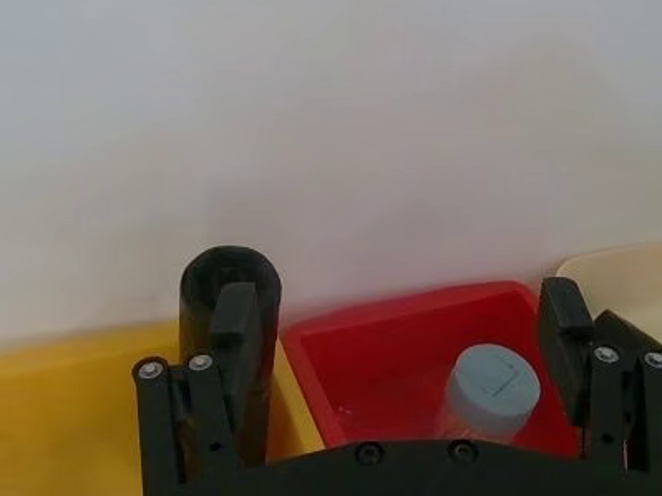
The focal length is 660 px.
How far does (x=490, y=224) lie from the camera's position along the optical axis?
1.428ft

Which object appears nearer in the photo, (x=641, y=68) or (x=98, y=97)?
(x=98, y=97)

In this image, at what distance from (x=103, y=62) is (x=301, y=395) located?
0.650ft

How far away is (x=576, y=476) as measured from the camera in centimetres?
10.8

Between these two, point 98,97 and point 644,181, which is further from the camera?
point 644,181

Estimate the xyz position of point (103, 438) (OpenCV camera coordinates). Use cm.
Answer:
(-13.4, 11.3, 39.6)

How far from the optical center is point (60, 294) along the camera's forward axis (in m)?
0.36

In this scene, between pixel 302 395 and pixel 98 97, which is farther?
pixel 302 395

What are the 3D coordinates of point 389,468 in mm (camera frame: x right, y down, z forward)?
(10, 38, 112)

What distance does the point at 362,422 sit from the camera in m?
0.44

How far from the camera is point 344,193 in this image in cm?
37.3

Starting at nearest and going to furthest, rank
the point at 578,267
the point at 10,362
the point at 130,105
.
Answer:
the point at 130,105
the point at 10,362
the point at 578,267

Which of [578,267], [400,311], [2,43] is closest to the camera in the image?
[2,43]

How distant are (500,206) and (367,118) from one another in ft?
0.43

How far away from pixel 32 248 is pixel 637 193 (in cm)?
40.1

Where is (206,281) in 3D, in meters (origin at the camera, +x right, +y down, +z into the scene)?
(-0.053, 0.014, 0.283)

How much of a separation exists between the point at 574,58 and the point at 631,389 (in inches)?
10.75

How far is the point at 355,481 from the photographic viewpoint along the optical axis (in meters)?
0.11

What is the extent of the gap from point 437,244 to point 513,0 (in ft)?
0.54

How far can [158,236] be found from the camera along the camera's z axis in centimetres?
35.3

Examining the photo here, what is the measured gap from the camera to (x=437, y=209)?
40.8cm

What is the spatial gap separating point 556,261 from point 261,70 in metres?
0.29

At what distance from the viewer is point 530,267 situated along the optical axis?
0.48 metres
